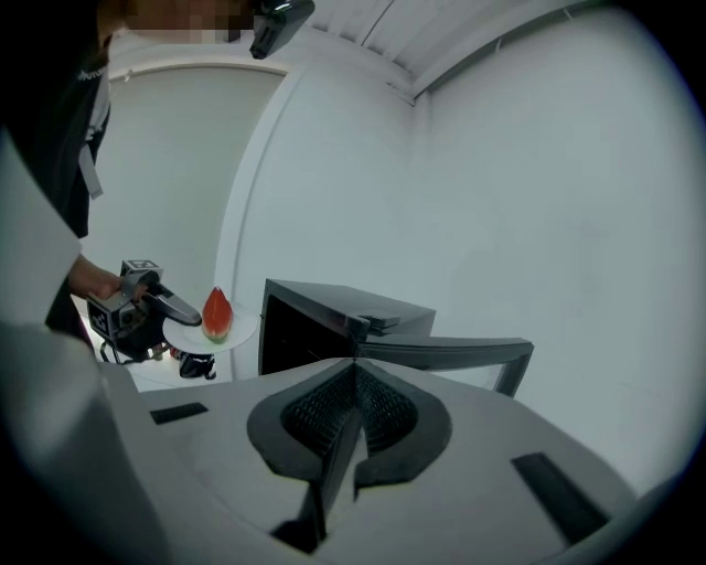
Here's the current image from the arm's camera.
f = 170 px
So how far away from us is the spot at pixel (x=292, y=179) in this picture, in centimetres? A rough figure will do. The z-distance from the camera to the spot at pixel (x=292, y=179) is 79 cm.
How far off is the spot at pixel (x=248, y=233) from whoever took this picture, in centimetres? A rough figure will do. From where the picture was taken, the spot at pixel (x=248, y=233) is about 74 cm away.
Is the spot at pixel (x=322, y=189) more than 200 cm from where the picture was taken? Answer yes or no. No
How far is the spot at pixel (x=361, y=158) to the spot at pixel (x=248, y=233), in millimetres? The spot at pixel (x=361, y=158) and the spot at pixel (x=248, y=233) are 809 mm apart.
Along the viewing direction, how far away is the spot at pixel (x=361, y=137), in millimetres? Along the camera's viewing axis, the spot at pixel (x=361, y=137) is 910 mm out.
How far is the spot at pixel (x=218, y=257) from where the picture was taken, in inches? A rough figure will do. Seen from the camera, the spot at pixel (x=218, y=257) lies at a depth of 27 in.
